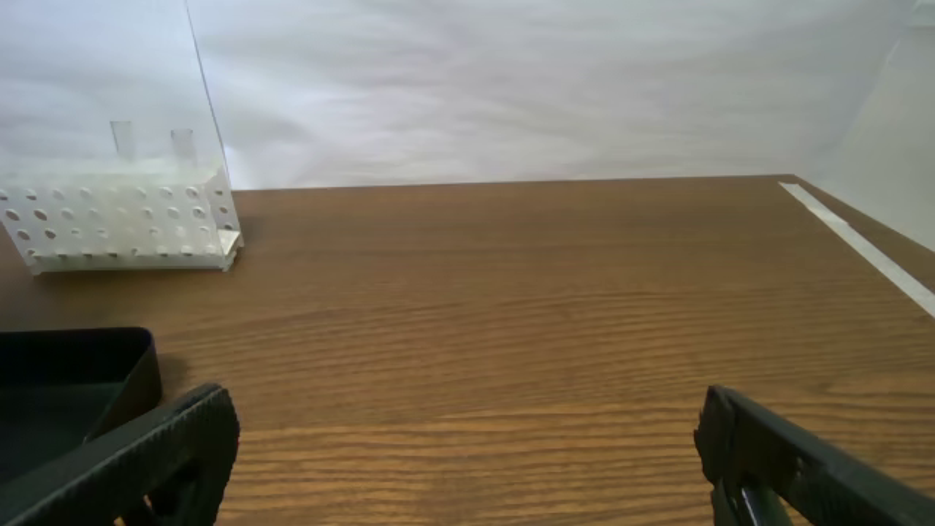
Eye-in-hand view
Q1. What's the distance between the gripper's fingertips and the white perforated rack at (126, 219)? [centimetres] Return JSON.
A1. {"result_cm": 44.3}

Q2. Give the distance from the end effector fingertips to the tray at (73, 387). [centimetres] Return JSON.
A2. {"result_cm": 35.1}

